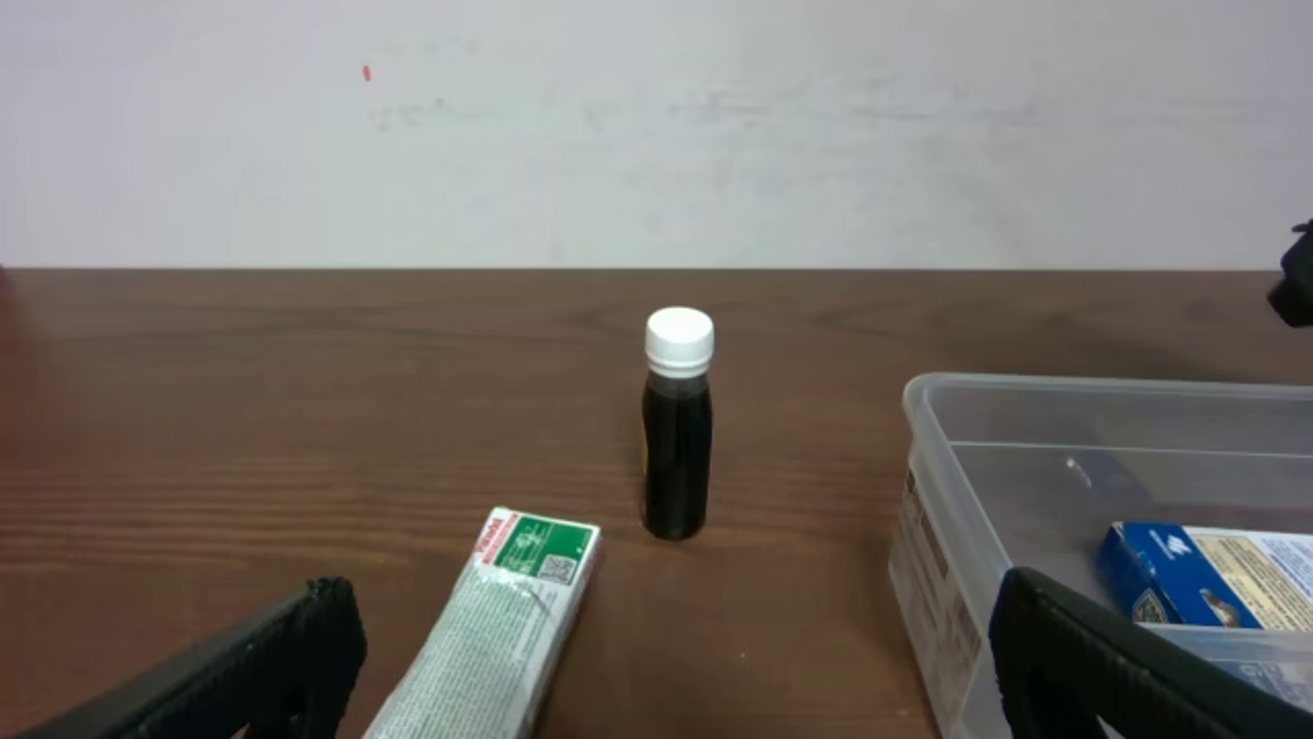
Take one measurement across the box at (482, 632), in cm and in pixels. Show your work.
Real size ≈ 4.9 cm
Edge pixels: (443, 610), (550, 670)
Apparent size = √((550 − 443)² + (670 − 610)²) = 123 px
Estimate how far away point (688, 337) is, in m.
0.29
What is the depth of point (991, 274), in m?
0.63
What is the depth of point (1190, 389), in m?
0.28
